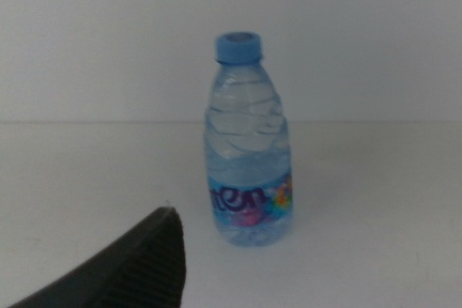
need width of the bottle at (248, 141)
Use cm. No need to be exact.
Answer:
6 cm
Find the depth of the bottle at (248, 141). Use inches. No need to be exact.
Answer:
14 in
